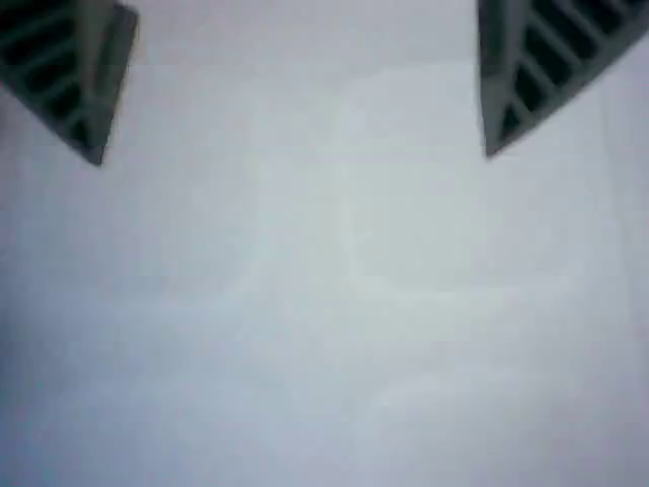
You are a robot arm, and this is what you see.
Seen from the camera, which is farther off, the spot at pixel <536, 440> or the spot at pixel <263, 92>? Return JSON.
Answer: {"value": "spot at pixel <536, 440>"}
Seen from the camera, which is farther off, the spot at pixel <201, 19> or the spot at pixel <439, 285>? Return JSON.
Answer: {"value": "spot at pixel <439, 285>"}
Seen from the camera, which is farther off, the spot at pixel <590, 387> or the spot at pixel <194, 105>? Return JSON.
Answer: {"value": "spot at pixel <590, 387>"}
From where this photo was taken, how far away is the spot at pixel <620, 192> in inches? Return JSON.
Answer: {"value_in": 8.0}
